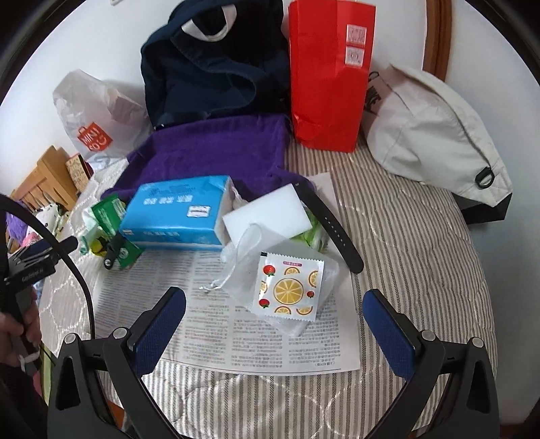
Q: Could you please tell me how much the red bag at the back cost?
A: Sorry, the photo can't tell its price.
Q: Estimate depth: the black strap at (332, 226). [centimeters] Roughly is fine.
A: 24 centimeters
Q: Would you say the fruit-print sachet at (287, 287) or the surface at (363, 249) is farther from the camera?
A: the surface at (363, 249)
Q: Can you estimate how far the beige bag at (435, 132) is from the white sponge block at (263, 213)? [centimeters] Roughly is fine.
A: 26 centimeters
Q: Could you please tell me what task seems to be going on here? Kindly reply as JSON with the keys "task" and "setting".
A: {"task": "picking up or sorting assorted items with a gripper", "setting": "cluttered tabletop"}
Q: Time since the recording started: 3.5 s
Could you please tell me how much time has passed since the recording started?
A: 3.5 s
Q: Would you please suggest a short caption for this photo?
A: Gripper above a cluttered tabletop
